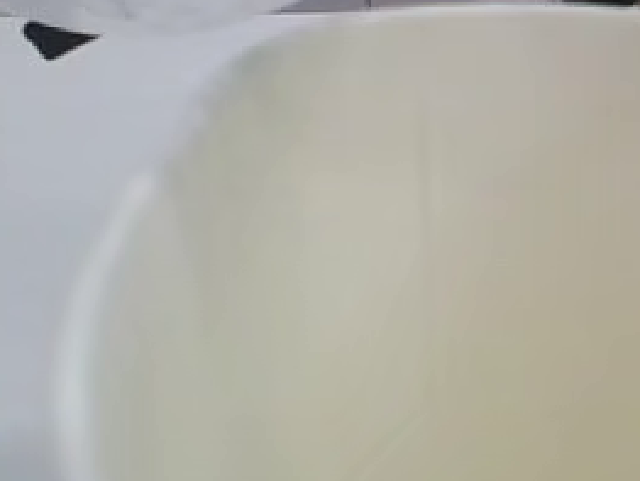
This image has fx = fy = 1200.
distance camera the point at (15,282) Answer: The camera is 0.368 m from the point at (15,282).
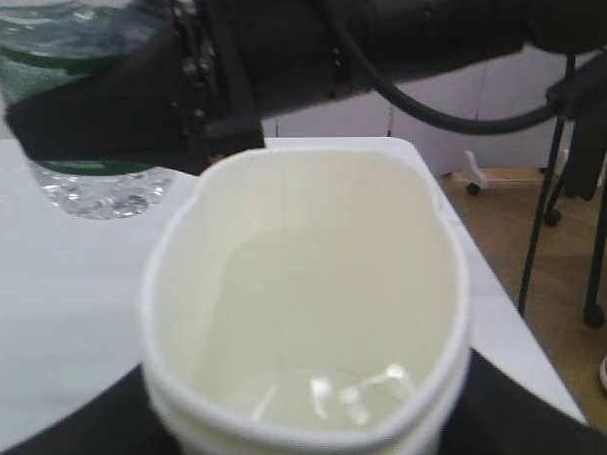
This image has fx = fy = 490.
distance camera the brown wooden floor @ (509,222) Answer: The camera is 1.794 m from the brown wooden floor @ (509,222).
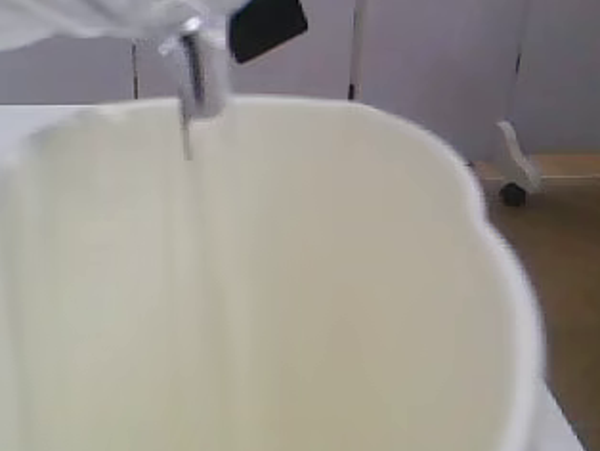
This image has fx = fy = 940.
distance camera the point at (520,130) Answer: The camera is 2.041 m from the point at (520,130).
